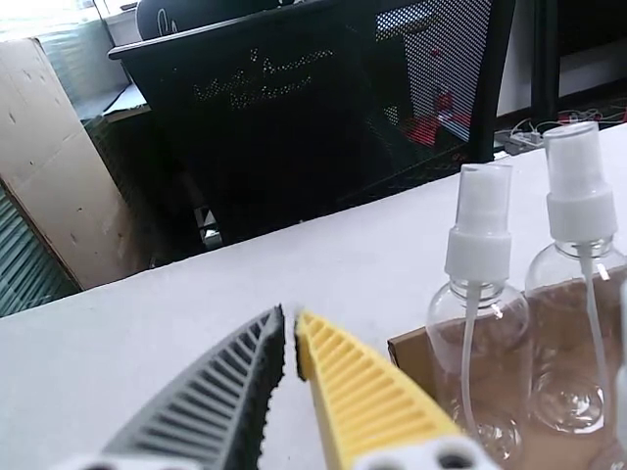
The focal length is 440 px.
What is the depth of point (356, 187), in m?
0.70
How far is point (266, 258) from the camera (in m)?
0.44
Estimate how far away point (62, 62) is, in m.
1.47
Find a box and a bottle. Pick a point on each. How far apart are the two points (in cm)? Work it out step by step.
Box: at (55, 176), depth ≈ 112.1 cm
Bottle: at (477, 320), depth ≈ 17.8 cm
Difference across the image ≈ 74.4 cm
Depth difference = 112.1 - 17.8 = 94.3 cm
Straight-line distance = sqrt(difference across the image^2 + depth difference^2) = sqrt(74.4^2 + 94.3^2) = 120.1 cm
